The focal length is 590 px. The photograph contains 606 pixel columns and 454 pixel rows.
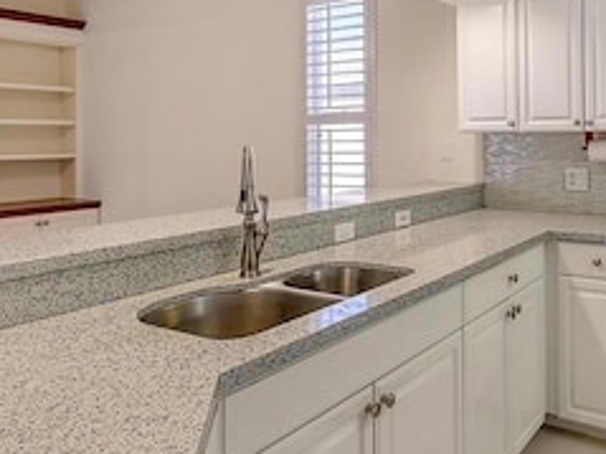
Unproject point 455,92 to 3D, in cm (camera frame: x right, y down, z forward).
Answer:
(87, -76, 315)

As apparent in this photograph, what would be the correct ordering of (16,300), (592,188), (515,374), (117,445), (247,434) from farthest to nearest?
1. (592,188)
2. (515,374)
3. (16,300)
4. (247,434)
5. (117,445)

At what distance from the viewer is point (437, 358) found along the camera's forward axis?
5.88ft

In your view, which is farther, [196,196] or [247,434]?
[196,196]

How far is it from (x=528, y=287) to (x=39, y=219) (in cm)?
414

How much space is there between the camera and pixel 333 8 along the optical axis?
367cm

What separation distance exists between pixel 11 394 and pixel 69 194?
4920mm

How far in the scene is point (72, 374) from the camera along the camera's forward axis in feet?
4.31

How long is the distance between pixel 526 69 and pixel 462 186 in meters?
0.73

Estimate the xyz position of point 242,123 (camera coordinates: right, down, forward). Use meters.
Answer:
(-0.36, -0.76, 4.37)

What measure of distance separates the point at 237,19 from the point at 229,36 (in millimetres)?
143

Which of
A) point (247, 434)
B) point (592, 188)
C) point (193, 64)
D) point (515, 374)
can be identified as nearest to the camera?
point (247, 434)

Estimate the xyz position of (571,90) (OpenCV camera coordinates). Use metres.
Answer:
(1.27, -0.64, 2.50)

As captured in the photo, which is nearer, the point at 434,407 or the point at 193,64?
the point at 434,407

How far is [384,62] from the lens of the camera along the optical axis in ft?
11.4

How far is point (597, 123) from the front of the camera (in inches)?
96.3

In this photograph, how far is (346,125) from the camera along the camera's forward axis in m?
3.75

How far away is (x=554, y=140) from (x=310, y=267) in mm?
1629

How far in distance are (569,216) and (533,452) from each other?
109 cm

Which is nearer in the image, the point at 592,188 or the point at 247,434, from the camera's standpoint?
the point at 247,434

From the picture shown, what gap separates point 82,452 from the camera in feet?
3.27

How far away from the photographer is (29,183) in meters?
5.80

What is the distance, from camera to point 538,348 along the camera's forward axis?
7.92ft
